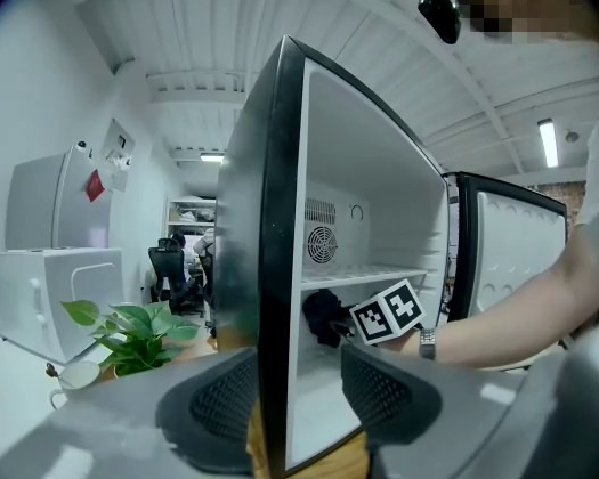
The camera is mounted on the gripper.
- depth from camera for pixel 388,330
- 201 mm
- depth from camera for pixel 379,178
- 336 mm
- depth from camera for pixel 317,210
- 385 mm
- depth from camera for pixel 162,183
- 2615 mm
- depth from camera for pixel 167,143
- 2580 mm
